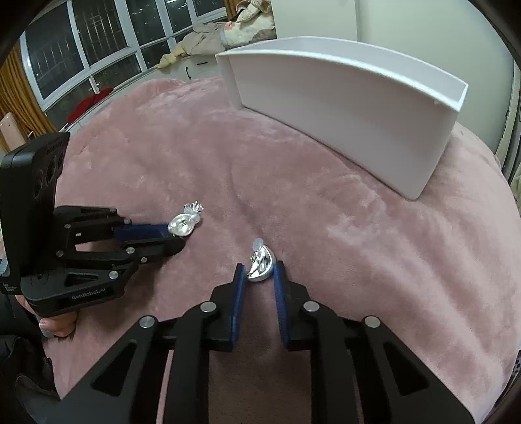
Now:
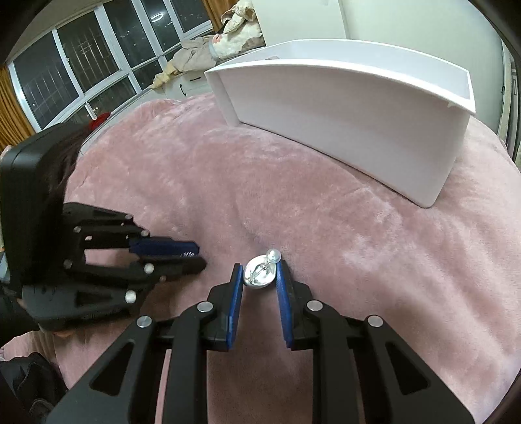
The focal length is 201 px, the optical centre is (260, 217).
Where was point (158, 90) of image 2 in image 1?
[163, 70]
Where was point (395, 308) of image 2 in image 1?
[374, 282]
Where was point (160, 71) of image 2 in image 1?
[168, 51]
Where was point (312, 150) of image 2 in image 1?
[308, 137]
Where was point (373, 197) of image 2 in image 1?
[361, 183]
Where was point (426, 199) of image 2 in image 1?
[411, 192]
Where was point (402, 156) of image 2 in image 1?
[391, 148]
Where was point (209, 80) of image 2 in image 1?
[219, 62]
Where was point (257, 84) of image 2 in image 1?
[265, 71]
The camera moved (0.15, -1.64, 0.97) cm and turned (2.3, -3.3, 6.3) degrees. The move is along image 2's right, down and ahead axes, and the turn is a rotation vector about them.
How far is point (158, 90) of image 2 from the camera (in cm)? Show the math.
Same point in image 1: (163, 70)
Lens distortion: too large to triangulate
Estimated depth ≈ 154.0 cm
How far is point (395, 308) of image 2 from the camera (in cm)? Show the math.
Same point in image 1: (374, 282)
Lens distortion: too large to triangulate
Estimated depth ≈ 8.6 cm
